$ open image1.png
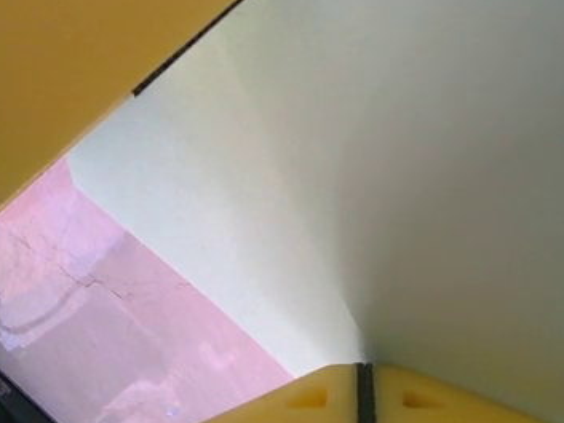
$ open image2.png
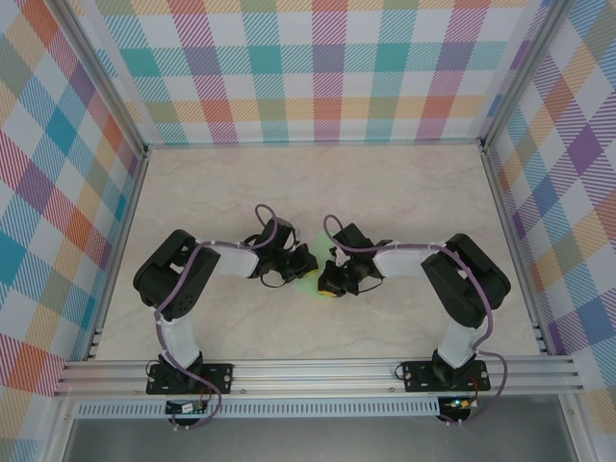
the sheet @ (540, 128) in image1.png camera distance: 52 millimeters.
